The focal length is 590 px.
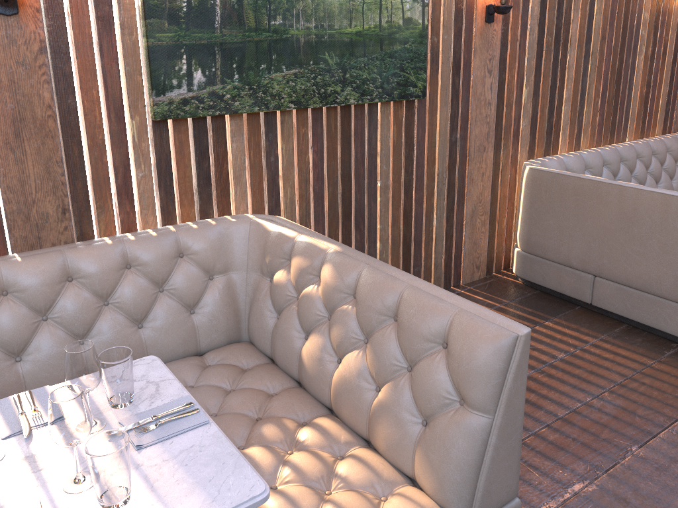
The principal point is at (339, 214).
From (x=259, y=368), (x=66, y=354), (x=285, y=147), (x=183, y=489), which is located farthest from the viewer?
(x=285, y=147)

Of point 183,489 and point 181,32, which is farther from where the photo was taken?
point 181,32

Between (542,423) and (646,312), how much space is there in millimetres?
1232

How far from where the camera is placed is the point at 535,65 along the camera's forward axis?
13.6ft

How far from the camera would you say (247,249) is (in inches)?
111

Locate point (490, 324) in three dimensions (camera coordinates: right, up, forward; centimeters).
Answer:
(45, -33, 175)

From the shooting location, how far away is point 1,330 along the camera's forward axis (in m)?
2.26

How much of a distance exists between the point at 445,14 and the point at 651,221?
1705 mm

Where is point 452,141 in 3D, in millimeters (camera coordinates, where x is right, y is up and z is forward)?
(743, 476, 3836)

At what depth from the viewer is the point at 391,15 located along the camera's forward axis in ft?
10.6

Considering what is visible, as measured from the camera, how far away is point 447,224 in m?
3.99

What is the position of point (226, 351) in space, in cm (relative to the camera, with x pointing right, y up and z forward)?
(-52, -63, 269)

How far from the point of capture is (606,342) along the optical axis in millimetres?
3376

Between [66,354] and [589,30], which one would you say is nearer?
[66,354]

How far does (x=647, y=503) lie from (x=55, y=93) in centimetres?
283

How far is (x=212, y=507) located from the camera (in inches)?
51.6

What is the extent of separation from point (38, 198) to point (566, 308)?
3.13m

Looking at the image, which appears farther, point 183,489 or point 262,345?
point 262,345

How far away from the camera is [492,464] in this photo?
5.73 ft

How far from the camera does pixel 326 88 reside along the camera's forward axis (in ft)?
10.2

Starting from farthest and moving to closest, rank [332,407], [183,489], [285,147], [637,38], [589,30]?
1. [637,38]
2. [589,30]
3. [285,147]
4. [332,407]
5. [183,489]

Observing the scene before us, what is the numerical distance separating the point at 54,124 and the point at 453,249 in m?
2.65

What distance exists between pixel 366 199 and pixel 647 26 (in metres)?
3.11
